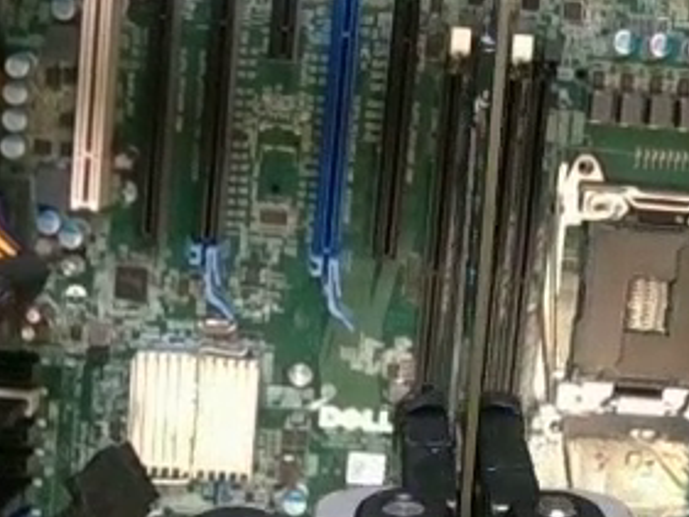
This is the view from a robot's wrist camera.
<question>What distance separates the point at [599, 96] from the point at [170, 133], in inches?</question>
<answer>5.8 inches</answer>
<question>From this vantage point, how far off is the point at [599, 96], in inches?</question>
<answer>12.8 inches</answer>
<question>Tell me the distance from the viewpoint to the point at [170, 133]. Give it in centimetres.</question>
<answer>33.0 centimetres</answer>
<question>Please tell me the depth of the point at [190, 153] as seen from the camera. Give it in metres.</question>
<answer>0.335 metres</answer>
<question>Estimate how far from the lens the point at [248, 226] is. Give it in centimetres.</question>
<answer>34.0 centimetres</answer>
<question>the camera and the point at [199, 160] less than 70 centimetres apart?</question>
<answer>yes</answer>
